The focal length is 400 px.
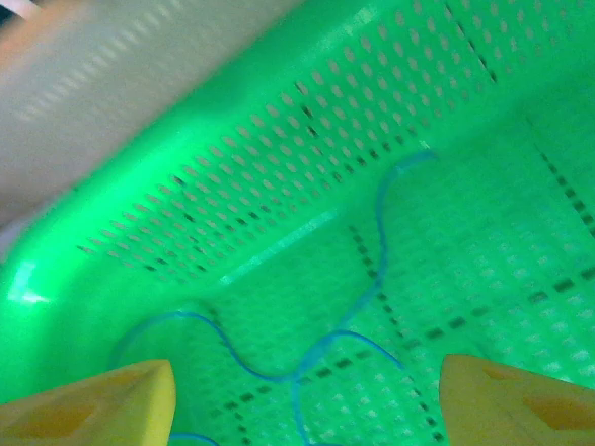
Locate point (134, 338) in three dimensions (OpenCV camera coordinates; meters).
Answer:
(-0.088, 0.062, 0.214)

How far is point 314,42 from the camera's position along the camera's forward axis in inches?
5.69

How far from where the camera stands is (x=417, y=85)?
0.18 meters

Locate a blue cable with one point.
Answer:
(381, 245)

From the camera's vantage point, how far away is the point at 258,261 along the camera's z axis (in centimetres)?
22.9

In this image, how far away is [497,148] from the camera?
0.638 ft

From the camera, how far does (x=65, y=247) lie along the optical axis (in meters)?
0.18

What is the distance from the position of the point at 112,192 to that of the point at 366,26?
0.12 m

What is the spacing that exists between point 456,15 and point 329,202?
10.1 cm

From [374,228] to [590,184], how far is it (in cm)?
9.7

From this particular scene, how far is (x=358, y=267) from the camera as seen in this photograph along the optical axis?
0.21 metres

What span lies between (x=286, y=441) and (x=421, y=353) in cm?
8.3

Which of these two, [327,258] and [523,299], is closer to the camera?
[523,299]

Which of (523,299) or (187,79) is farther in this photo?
(187,79)

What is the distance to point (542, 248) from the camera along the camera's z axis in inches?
7.03

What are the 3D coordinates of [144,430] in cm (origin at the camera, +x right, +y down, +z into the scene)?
(-3.0, 4.1, 7.8)

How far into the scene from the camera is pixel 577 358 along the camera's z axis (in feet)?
0.54

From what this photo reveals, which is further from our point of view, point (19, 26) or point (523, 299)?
point (19, 26)
